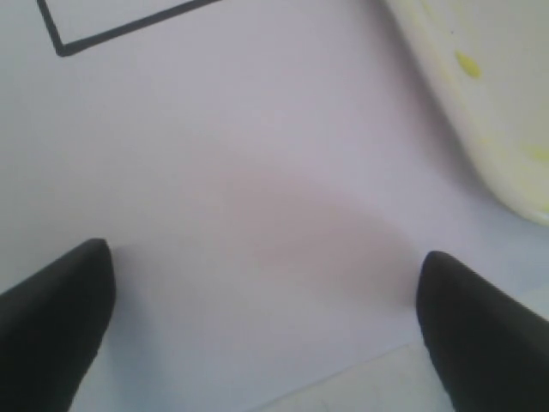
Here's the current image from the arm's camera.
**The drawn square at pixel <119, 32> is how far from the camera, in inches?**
~5.3 in

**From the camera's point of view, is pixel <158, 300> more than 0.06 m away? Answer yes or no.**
yes

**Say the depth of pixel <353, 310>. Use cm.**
~13.1 cm

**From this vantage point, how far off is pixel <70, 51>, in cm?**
~13.4 cm

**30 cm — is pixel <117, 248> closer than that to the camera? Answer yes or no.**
yes

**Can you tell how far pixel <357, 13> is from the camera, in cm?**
~13.9 cm

